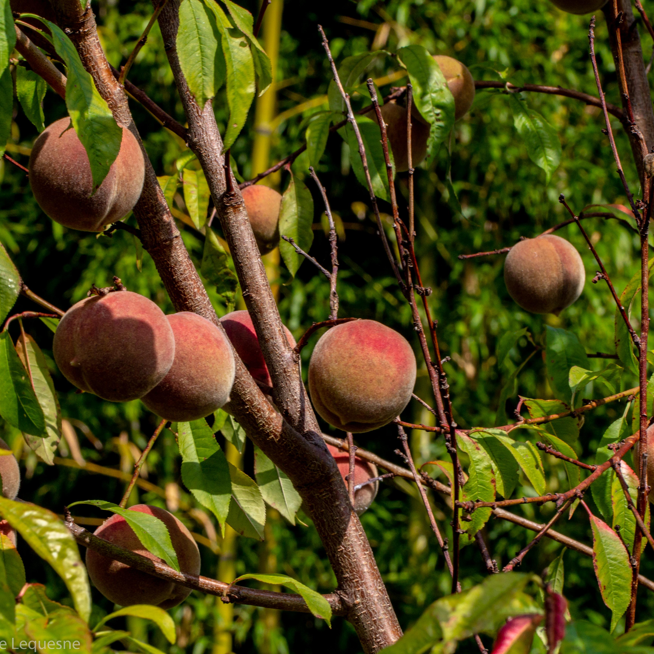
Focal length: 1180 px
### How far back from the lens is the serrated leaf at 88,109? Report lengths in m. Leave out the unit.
0.625

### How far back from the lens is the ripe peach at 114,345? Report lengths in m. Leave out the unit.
0.686

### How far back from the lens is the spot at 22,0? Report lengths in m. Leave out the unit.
0.768

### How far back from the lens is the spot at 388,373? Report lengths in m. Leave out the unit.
0.780

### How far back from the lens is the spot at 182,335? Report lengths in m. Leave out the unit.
0.724

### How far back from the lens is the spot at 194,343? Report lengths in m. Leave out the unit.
0.717

